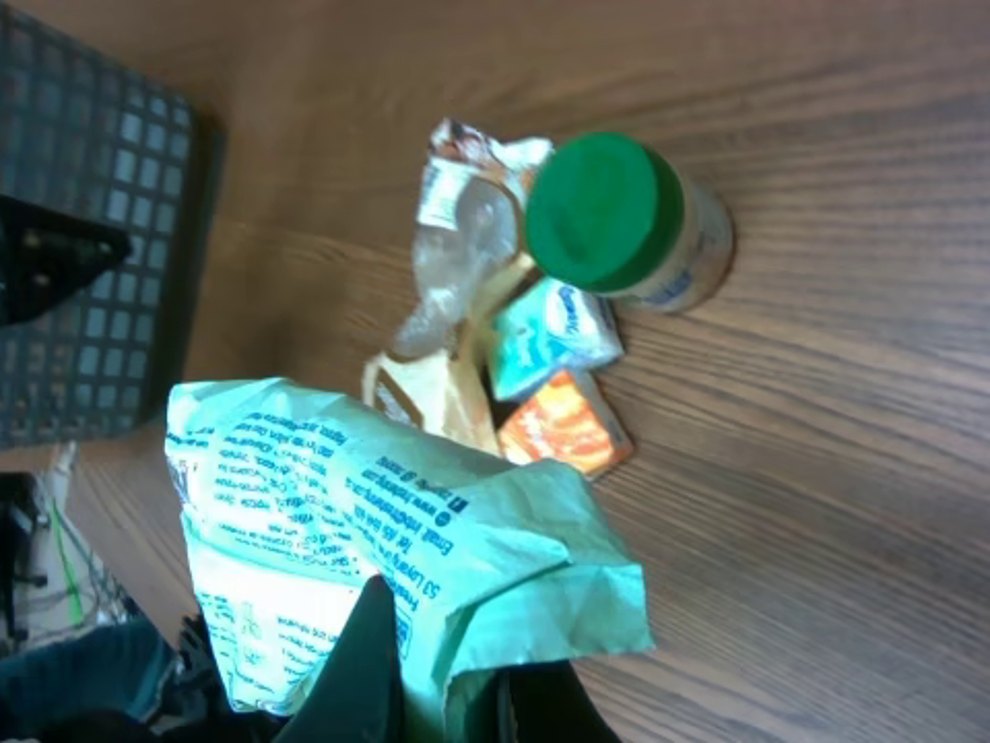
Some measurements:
[request] What gripper opening do I need for the jar located at (x=630, y=230), in inches?
[reply] about 2.3 inches
[request] Now determine: the jar located at (x=630, y=230) or the white barcode label located at (x=446, y=176), which is farther from the camera?
[reply] the white barcode label
[request] how long the jar located at (x=630, y=230) in real life
I need it in inches.
[reply] about 3.9 inches
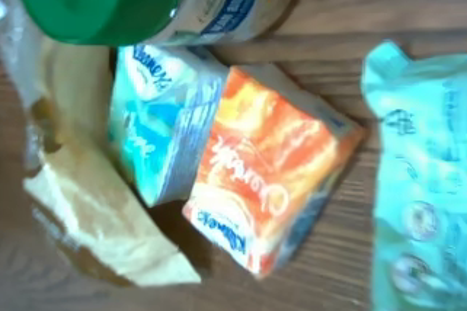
[request] What gripper opening do I need for the orange packet located at (x=284, y=141), in inches?
[reply] about 2.1 inches
